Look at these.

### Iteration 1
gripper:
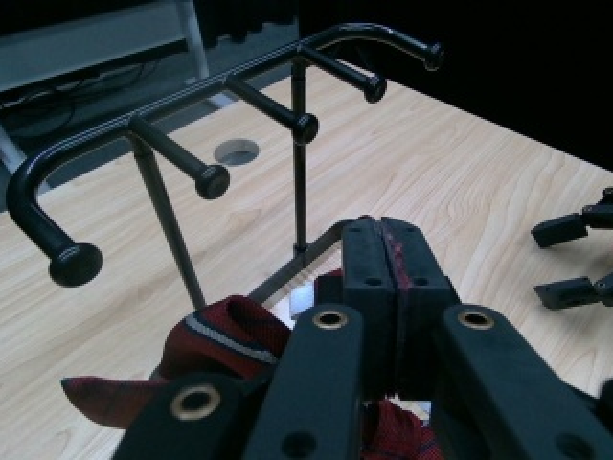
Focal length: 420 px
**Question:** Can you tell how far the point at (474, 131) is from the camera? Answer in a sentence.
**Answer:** The photo places the point at (474, 131) at a depth of 476 millimetres.


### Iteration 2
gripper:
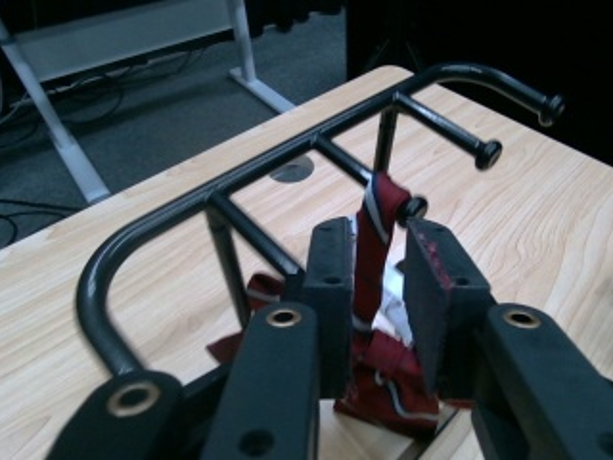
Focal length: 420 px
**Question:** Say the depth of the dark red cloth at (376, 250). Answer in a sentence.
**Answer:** The scene depth at the dark red cloth at (376, 250) is 147 millimetres.

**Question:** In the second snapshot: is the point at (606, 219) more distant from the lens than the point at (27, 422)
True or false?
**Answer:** true

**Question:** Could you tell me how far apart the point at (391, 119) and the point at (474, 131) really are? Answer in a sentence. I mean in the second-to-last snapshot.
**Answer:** The direct distance between the point at (391, 119) and the point at (474, 131) works out to 98 millimetres.

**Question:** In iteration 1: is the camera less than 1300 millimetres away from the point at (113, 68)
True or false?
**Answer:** false

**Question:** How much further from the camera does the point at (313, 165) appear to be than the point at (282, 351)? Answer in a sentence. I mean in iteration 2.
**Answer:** How much farther the point at (313, 165) is than the point at (282, 351) from the camera: 375 millimetres.

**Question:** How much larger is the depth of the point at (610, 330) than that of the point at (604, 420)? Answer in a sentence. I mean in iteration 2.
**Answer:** The camera's distance to the point at (610, 330) is greater than its distance to the point at (604, 420) by 247 millimetres.

